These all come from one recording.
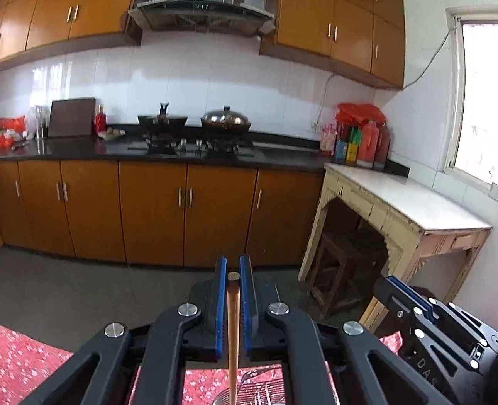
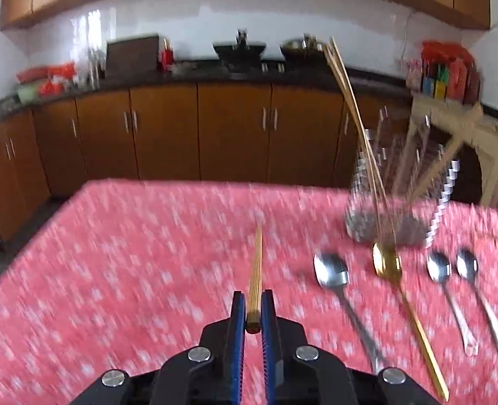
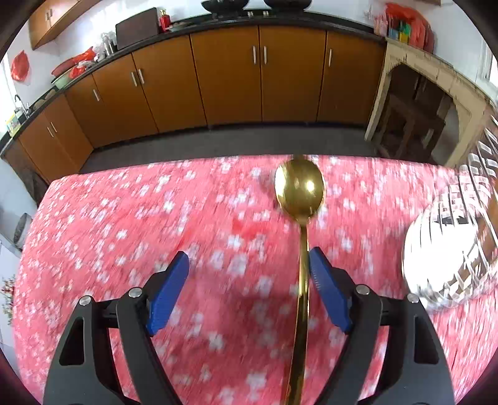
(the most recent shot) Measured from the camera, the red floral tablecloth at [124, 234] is thirteen centimetres away.
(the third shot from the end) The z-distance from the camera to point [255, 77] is one hundred fifty-seven centimetres.
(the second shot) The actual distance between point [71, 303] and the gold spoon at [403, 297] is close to thirty-five centimetres.
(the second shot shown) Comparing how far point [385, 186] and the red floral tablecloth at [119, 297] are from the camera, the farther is point [385, 186].
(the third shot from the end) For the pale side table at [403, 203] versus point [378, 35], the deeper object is point [378, 35].
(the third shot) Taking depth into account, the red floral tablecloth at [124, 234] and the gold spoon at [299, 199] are fourteen centimetres apart.
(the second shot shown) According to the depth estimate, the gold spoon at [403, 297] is twenty-six centimetres from the camera.
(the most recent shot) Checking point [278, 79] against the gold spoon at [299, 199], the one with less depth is the gold spoon at [299, 199].
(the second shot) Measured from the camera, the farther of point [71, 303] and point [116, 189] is point [116, 189].
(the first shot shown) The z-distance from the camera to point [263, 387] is thirty centimetres.
